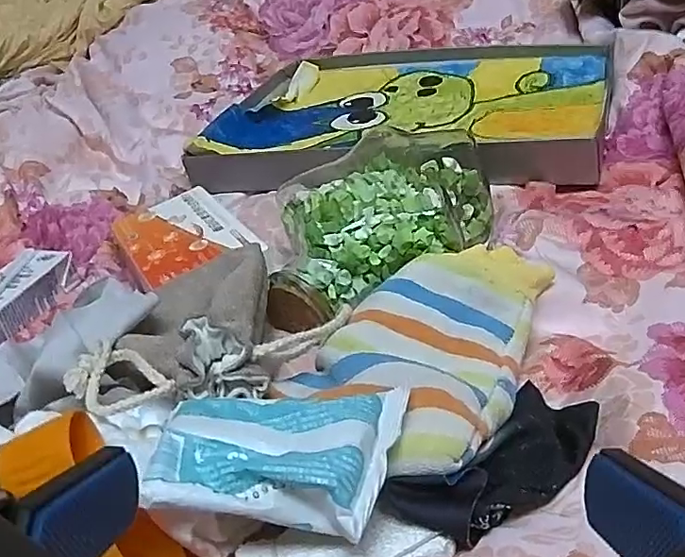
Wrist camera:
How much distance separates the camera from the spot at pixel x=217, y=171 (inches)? 23.9 inches.
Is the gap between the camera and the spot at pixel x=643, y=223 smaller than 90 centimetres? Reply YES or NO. YES.
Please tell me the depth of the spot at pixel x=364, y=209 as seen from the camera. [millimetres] 456 millimetres.
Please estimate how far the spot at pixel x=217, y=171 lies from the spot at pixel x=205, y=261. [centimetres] 18.4 centimetres.
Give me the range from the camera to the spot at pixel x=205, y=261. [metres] 0.443 metres.
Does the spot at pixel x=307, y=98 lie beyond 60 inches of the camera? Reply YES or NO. NO.
